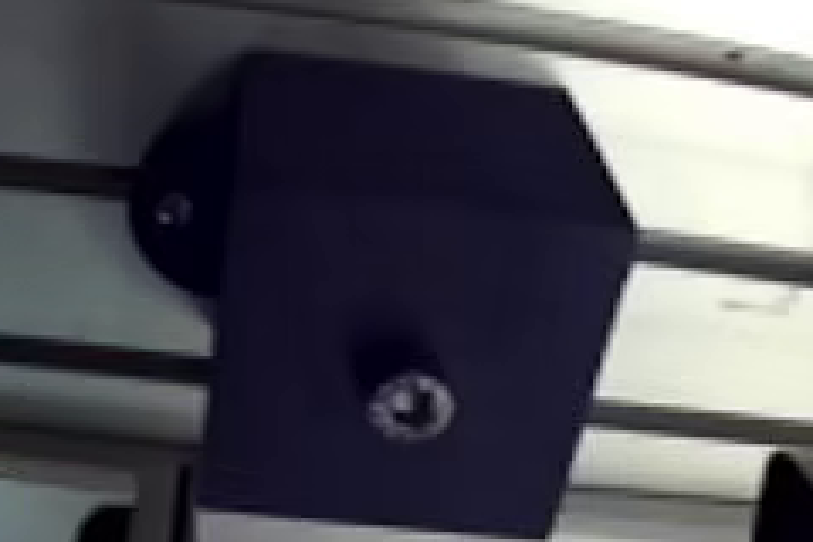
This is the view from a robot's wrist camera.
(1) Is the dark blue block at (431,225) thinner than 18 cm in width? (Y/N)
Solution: Y
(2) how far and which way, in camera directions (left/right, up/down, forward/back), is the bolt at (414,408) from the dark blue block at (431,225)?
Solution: 0.1 cm left, then 3.3 cm down, then 1.6 cm forward
